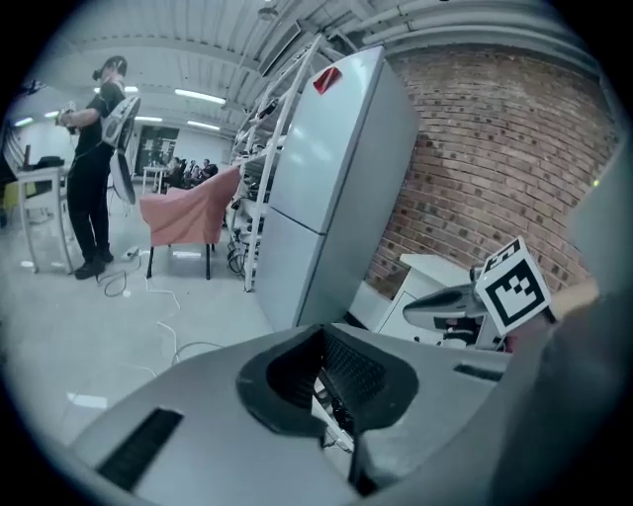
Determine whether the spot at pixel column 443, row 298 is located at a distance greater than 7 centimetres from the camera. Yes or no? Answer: yes
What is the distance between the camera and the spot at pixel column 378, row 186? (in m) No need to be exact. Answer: Relative to the camera, the spot at pixel column 378, row 186 sits at a depth of 0.64 metres.
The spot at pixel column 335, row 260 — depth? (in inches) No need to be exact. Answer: The z-distance from the camera to the spot at pixel column 335, row 260 is 27 inches.
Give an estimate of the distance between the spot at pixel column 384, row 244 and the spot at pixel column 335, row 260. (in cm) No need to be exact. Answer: Straight-line distance, the spot at pixel column 384, row 244 to the spot at pixel column 335, row 260: 47 centimetres.
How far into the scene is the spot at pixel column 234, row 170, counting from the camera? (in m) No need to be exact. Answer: Relative to the camera, the spot at pixel column 234, row 170 sits at a depth of 0.87 metres.
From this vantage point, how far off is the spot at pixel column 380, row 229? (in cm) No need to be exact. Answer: The spot at pixel column 380, row 229 is at a depth of 85 centimetres.
